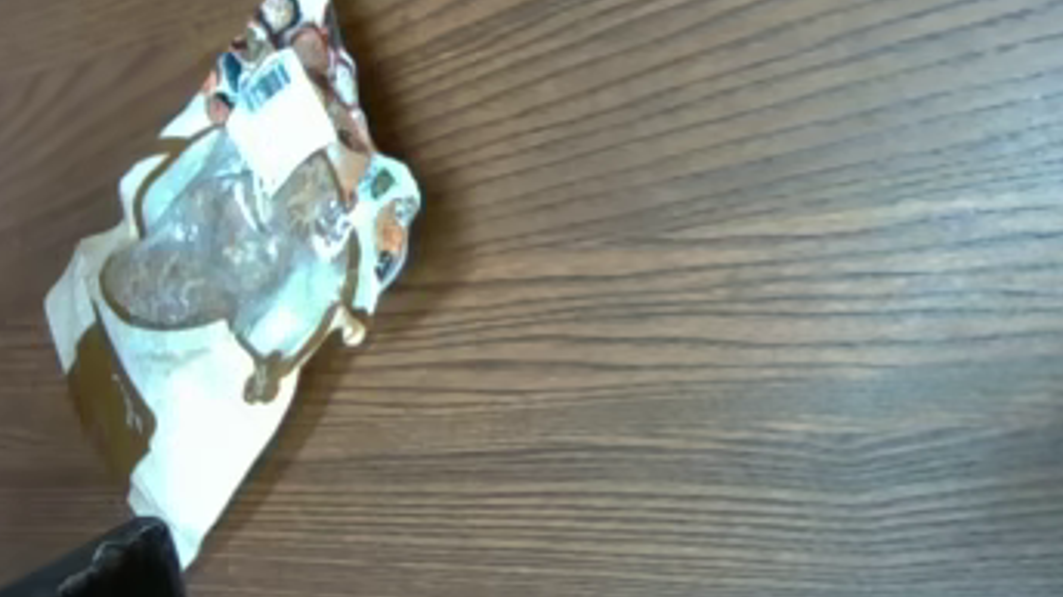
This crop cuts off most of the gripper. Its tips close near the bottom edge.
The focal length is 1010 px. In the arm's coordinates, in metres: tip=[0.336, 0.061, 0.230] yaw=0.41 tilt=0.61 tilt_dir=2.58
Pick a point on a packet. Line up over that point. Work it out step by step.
Packet: at (245, 264)
Going straight down, the gripper lands at: (949, 368)
Offset right in the picture ≈ -0.269 m
Offset up in the picture ≈ 0.032 m
Picture right, in the arm's axes = (cos(yaw), sin(yaw)) = (cos(0.41), sin(0.41)) = (0.917, 0.399)
Picture up, in the arm's axes = (-sin(yaw), cos(yaw)) = (-0.399, 0.917)
Move = offset right × picture right + offset up × picture up = -0.269 × (0.917, 0.399) + 0.032 × (-0.399, 0.917) = (-0.259, -0.078) m
Goal = tip + move = (0.336, 0.061) + (-0.259, -0.078) = (0.077, -0.017) m
Length of the move = √((-0.259)² + (-0.078)²) = 0.270 m
Lined up before moving (within 0.02 m)? 0.270 ≥ 0.02, so no
